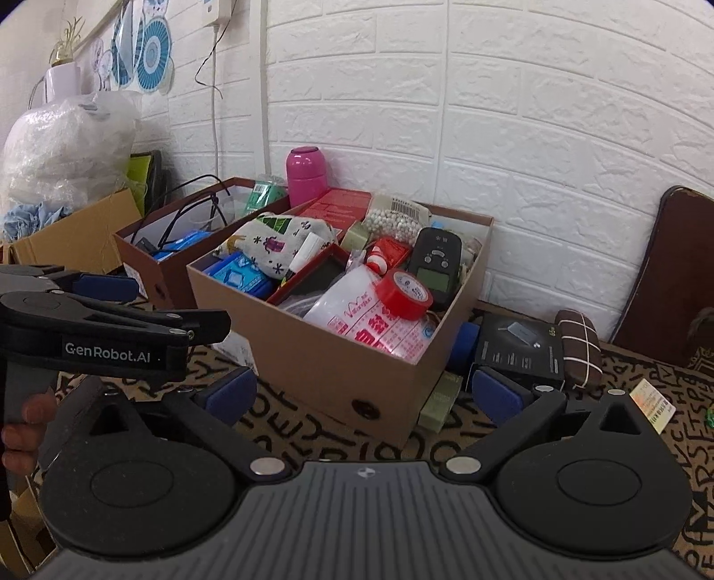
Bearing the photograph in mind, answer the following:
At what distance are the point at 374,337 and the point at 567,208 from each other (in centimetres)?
32.0

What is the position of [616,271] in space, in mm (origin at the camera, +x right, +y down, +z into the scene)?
(350, -25, 373)

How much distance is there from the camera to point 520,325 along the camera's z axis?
36.3 centimetres

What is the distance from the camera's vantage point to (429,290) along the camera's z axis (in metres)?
0.31

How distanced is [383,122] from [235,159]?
0.34 metres

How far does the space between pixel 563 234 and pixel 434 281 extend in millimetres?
227

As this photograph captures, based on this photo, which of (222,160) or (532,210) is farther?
(222,160)

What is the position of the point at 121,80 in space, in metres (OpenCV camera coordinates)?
(-0.798, -0.678, 0.703)

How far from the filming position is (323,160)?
0.49 metres

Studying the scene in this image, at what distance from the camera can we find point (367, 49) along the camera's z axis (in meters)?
0.40

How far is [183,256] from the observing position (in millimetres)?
385

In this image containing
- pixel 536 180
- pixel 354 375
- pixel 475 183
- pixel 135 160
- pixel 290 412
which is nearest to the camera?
pixel 354 375

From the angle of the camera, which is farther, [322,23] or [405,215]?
[322,23]

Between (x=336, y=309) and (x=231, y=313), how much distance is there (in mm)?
115

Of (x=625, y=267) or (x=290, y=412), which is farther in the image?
(x=625, y=267)

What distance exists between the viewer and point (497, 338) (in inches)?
13.64

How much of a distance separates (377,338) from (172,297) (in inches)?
11.72

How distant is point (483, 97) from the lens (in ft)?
1.19

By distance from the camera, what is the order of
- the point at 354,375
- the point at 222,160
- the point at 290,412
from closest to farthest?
the point at 354,375 < the point at 290,412 < the point at 222,160

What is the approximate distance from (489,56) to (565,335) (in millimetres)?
367

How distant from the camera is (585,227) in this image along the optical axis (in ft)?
1.23

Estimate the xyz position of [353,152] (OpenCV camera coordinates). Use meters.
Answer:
(-0.021, -0.214, 0.495)

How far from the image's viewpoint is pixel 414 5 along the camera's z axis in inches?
13.02
